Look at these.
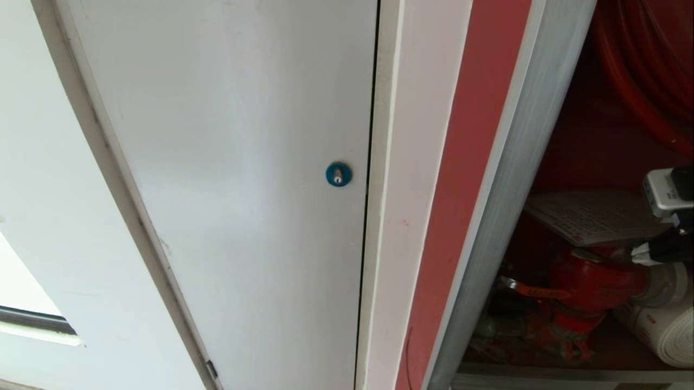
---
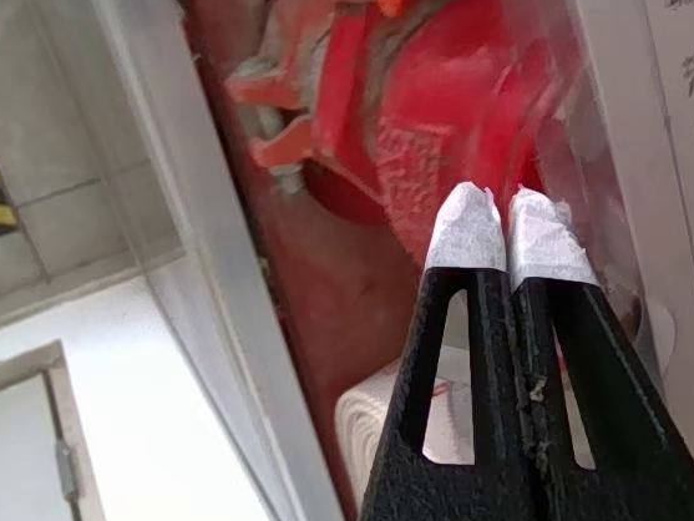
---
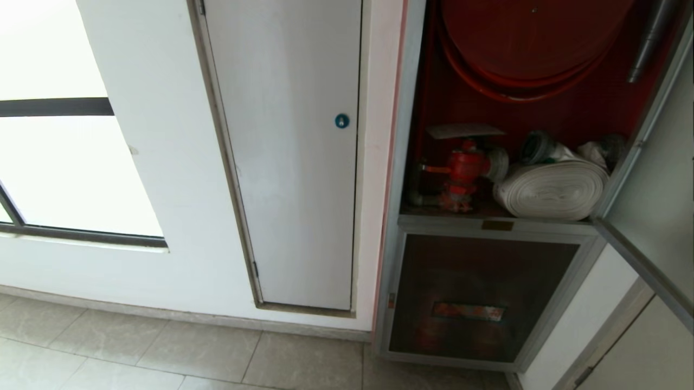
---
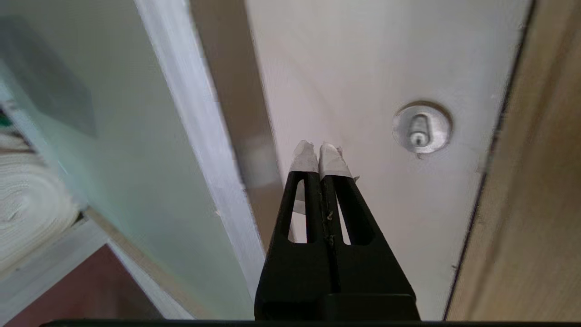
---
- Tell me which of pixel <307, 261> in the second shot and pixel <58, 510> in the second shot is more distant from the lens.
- pixel <58, 510> in the second shot
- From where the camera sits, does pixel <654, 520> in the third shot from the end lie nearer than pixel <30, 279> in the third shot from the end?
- yep
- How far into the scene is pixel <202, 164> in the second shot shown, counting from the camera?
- approx. 0.355 metres
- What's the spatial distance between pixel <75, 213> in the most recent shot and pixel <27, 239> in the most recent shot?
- approx. 0.085 metres
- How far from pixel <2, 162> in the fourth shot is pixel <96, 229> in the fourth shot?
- approx. 0.211 metres
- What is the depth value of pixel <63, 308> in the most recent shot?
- approx. 0.616 metres
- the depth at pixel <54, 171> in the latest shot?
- approx. 0.552 metres
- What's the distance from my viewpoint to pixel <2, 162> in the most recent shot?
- approx. 0.498 metres
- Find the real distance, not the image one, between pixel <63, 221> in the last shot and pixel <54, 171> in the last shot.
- approx. 0.114 metres
